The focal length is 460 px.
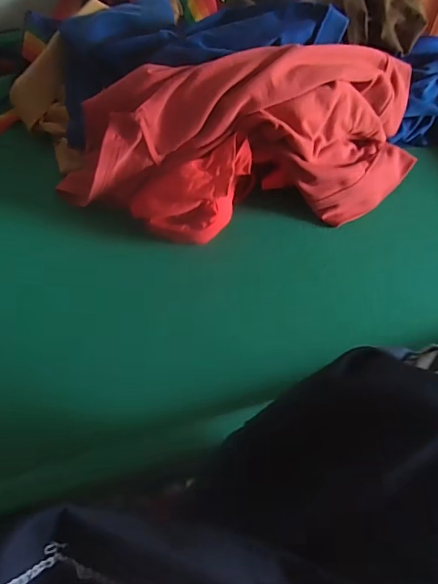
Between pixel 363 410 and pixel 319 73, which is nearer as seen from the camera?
pixel 363 410

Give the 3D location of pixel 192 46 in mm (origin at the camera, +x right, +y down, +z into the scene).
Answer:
(-27, -250, 465)

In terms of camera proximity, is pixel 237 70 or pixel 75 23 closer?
pixel 237 70

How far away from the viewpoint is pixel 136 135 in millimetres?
440

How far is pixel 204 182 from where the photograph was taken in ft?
1.469

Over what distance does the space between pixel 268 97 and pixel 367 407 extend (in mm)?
306

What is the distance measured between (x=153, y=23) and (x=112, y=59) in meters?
0.072

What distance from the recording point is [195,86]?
430 mm

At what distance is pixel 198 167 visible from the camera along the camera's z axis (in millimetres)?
456

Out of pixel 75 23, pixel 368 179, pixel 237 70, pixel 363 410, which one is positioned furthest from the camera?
pixel 75 23

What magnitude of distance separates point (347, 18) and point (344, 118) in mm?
107

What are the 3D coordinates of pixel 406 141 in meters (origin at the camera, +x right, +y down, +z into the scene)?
(0.229, -0.183, 0.557)

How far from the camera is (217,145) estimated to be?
45.4cm

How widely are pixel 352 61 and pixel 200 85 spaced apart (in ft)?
0.508

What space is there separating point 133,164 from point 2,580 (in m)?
0.369

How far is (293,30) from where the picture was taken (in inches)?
18.86

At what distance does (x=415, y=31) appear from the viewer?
1.665 feet

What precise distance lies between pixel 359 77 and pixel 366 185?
0.350 ft

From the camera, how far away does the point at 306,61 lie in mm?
433

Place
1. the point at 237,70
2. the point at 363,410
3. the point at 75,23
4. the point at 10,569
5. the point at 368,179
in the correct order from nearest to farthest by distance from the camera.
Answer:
the point at 10,569 < the point at 363,410 < the point at 237,70 < the point at 368,179 < the point at 75,23

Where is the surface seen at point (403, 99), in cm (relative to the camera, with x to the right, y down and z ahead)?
(20.7, -21.6, 51.3)

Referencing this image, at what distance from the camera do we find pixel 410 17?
50.8 cm

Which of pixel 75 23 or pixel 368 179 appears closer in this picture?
pixel 368 179
